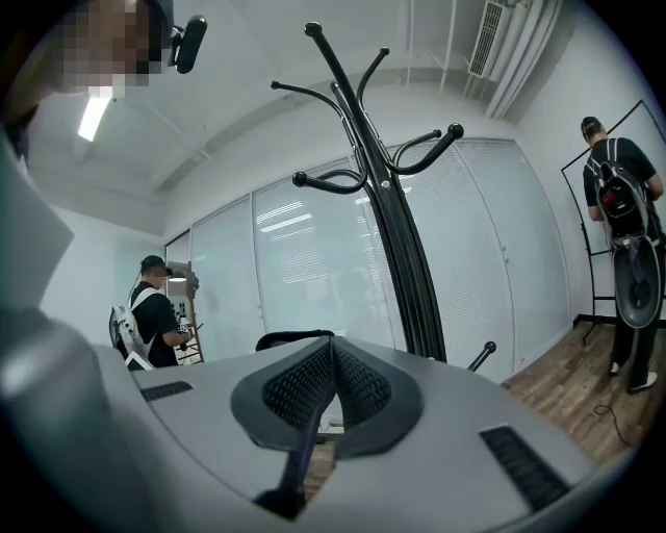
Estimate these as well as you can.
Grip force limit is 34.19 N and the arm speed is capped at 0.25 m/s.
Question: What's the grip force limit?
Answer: The grip force limit is 34.19 N.

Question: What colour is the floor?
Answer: Brown

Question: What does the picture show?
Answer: A fisheye view of a white room with a dark coat stand in front of a glass partition and people wearing backpacks standing around.

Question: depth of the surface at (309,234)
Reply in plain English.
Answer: Close to 126.7 centimeters.

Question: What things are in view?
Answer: Coat stand, people, backpacks, glass partition, metal frame, gripper

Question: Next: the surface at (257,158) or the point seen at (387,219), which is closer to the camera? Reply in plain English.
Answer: Looks like the point seen at (387,219).

